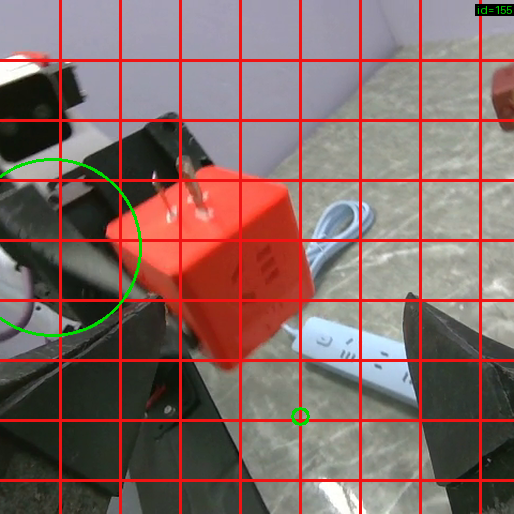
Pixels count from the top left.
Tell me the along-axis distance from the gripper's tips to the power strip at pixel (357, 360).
About 0.093 metres
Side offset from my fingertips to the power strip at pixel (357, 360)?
0.062 metres to the right
